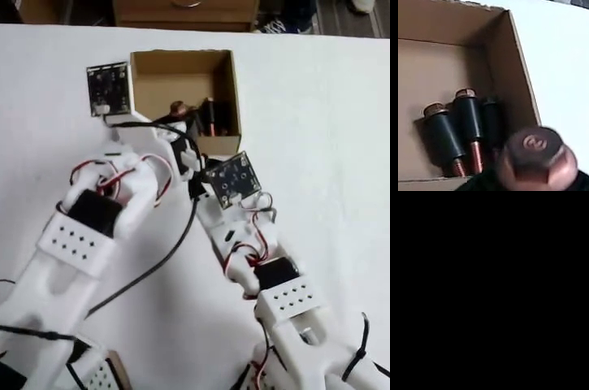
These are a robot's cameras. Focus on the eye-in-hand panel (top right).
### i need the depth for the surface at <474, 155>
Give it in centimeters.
Approx. 31.7 cm.

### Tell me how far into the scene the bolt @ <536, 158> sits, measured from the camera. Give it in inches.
Approx. 4.5 in.

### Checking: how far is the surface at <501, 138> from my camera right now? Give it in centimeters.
Approx. 32.9 cm.

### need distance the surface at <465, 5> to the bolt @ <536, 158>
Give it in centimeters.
Approx. 25.6 cm.

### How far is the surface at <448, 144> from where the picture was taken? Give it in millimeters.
Approx. 311 mm.

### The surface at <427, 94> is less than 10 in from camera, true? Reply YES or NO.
NO.

